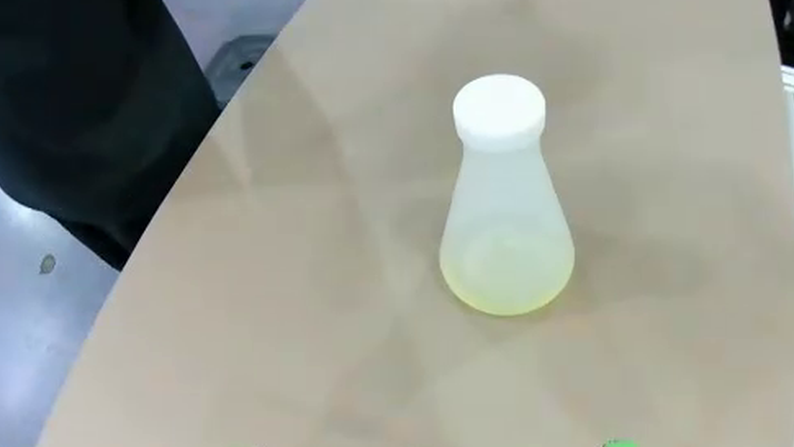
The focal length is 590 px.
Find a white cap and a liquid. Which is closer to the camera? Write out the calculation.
White cap: at (500, 110), depth ≈ 31.9 cm
Liquid: at (508, 269), depth ≈ 40.6 cm
Compare the depths: 31.9 < 40.6
Closer to the camera: white cap
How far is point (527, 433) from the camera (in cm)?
40.0
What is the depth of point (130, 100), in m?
0.560
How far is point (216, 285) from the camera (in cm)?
49.6
